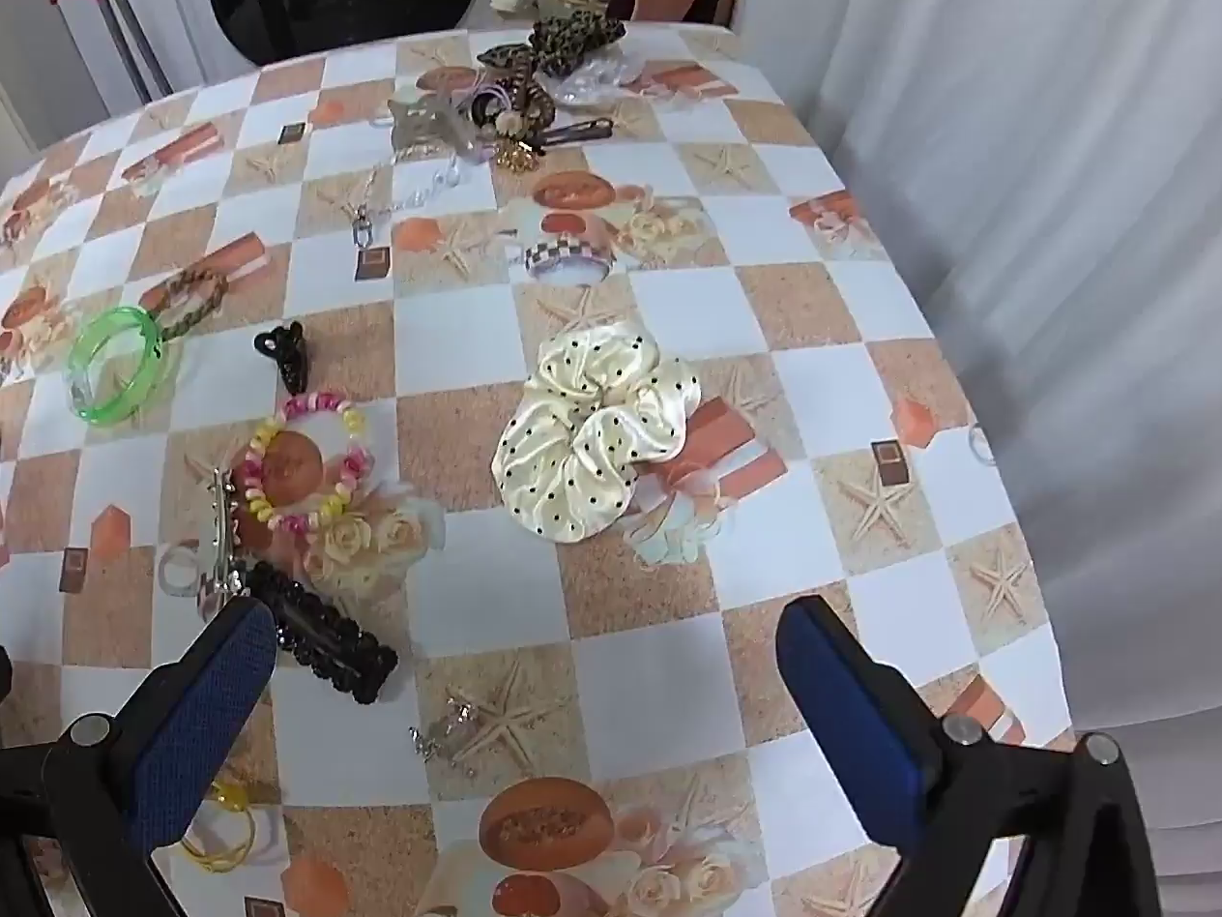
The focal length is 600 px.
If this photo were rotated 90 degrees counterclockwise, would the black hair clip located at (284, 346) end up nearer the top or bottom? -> bottom
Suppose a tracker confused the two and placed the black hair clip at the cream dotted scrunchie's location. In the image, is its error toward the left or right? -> right
